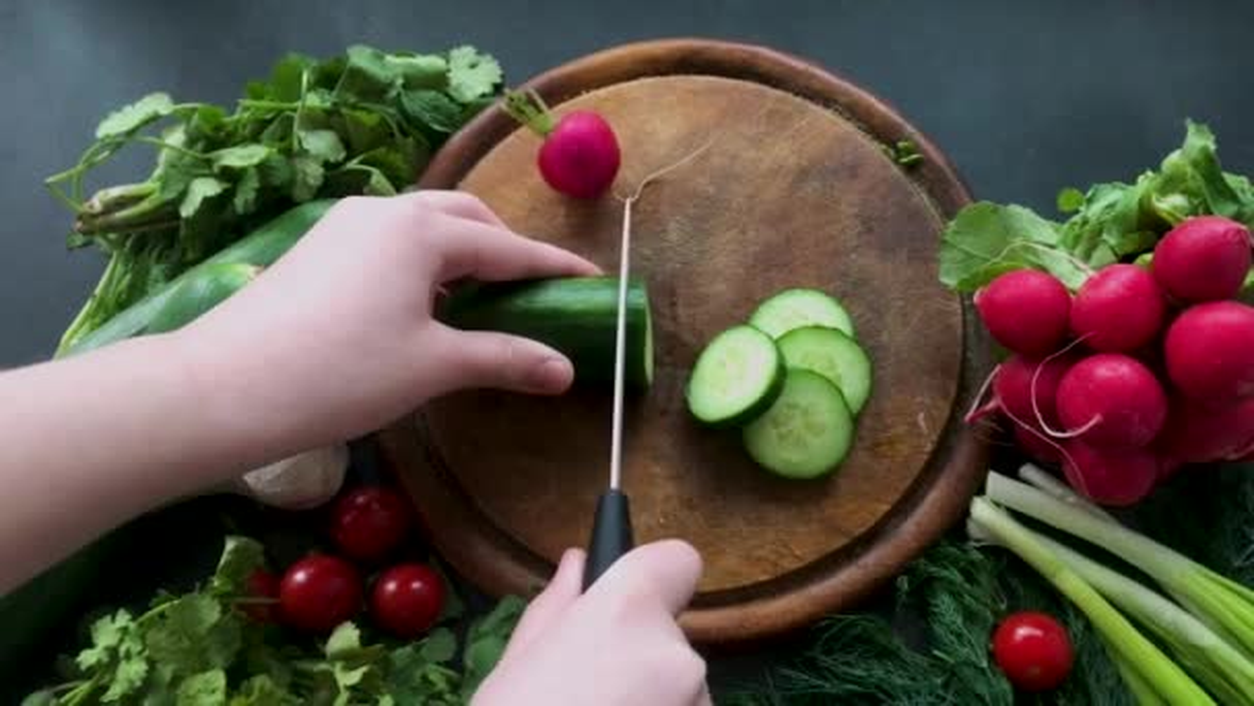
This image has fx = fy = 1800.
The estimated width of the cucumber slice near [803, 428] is 4.3 cm.
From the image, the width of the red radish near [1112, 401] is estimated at 4.1 cm.
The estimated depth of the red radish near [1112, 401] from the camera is 66.6 cm.
